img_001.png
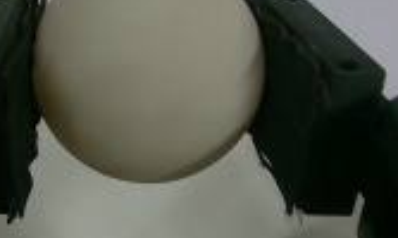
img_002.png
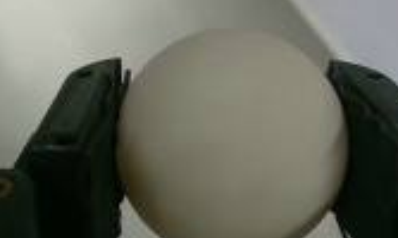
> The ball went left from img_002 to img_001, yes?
yes
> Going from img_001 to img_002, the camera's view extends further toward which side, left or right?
left
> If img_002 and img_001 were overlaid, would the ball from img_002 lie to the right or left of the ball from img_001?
right
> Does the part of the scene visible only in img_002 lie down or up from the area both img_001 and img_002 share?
up
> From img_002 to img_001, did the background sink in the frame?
no
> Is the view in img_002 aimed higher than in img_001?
yes
